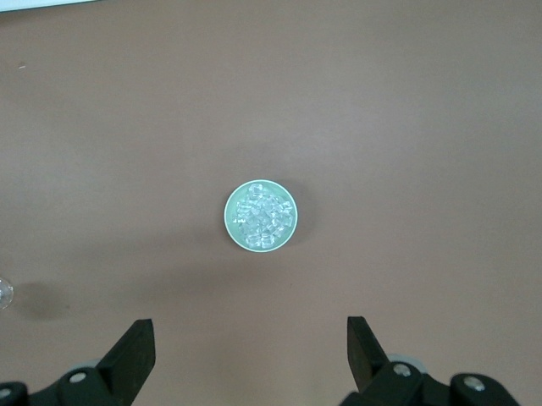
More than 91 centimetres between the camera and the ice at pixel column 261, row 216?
no

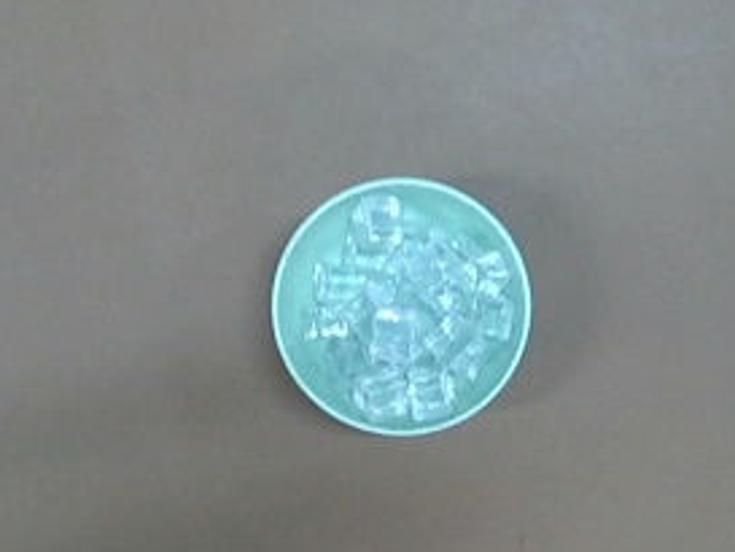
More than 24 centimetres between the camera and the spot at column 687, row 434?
yes

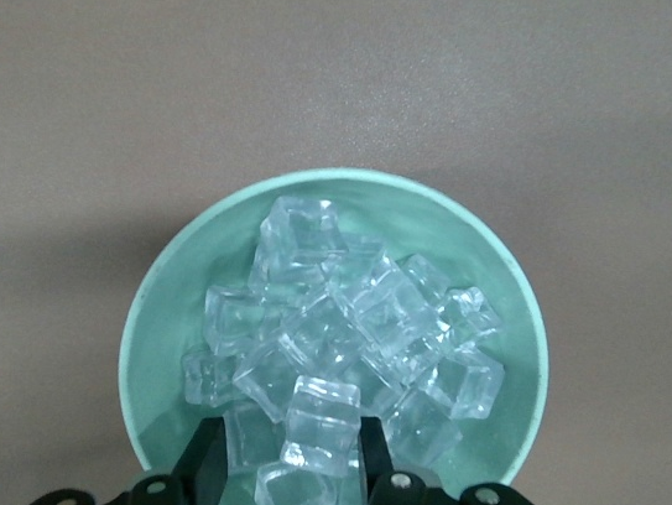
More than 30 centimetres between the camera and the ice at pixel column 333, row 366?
no

